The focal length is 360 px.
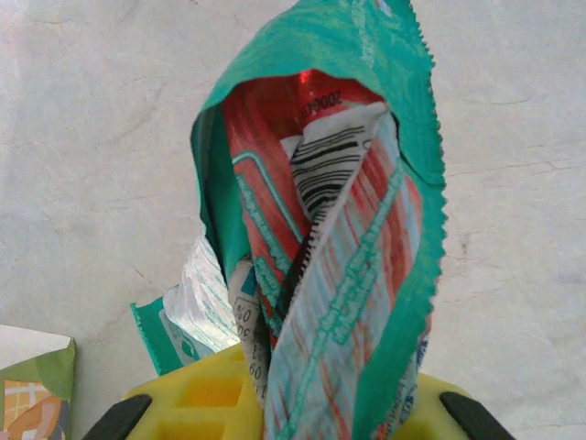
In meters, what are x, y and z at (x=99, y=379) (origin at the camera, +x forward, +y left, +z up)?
(0.286, 0.152, -0.127)

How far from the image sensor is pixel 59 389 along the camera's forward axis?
0.271 meters

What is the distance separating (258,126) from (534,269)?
0.195 m

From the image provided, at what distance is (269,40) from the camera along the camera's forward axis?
0.069 metres

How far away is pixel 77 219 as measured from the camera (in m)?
0.293

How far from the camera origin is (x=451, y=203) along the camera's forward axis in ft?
0.674

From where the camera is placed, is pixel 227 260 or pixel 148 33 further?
pixel 148 33

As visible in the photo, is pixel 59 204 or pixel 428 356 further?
pixel 59 204

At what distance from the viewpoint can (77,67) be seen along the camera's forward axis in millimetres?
294

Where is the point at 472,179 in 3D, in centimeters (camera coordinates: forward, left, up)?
(20.2, -10.4, 2.4)

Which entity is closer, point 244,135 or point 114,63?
point 244,135

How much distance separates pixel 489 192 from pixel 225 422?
19.4 centimetres

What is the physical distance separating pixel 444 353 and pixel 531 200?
3.85 inches

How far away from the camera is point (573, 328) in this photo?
187 millimetres

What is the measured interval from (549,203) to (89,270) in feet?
1.053

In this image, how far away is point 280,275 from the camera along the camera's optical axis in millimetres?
59

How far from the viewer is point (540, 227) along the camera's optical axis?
0.629 feet

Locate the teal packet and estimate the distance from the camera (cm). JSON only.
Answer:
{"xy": [320, 229], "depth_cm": 5.7}
